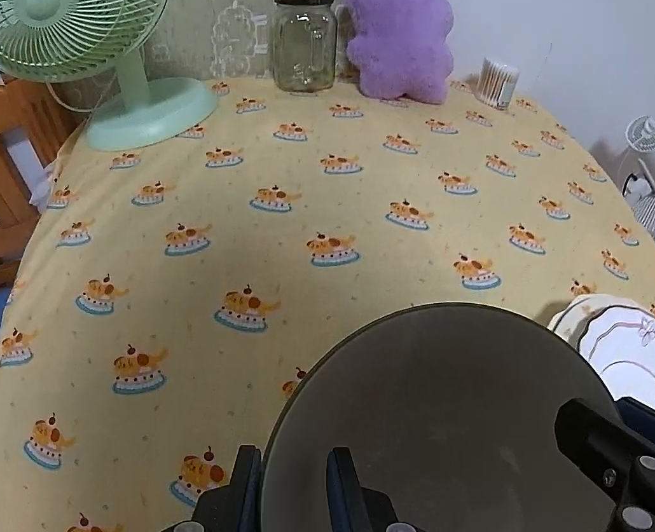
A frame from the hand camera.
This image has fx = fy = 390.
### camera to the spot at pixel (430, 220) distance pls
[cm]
33.5

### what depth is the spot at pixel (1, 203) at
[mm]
538

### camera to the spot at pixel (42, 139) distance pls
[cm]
47.5

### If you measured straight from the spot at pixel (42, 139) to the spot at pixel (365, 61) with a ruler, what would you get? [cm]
48.4

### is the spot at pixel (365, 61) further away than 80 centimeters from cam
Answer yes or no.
No.

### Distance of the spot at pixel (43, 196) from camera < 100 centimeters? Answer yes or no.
Yes.

